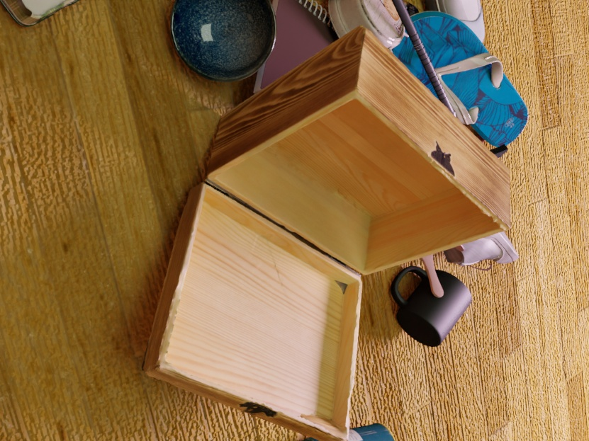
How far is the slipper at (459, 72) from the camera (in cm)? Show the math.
Opposite edges: (410, 17), (521, 132)
Actual size across the view ≈ 23.7 cm
Size in pixels = √((521 - 410)² + (132 - 17)²) = 160 px
Focal length ≈ 650 px
Depth = focal length × actual size / size in pixels = 650 × 23.7 / 160 = 96.3 cm
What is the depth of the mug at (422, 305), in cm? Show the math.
Opposite edges: (393, 279), (455, 325)
Actual size across the view ≈ 11.5 cm
Size in pixels = √((455 - 393)² + (325 - 279)²) = 77 px
Depth = focal length × actual size / size in pixels = 650 × 11.5 / 77 = 97.1 cm
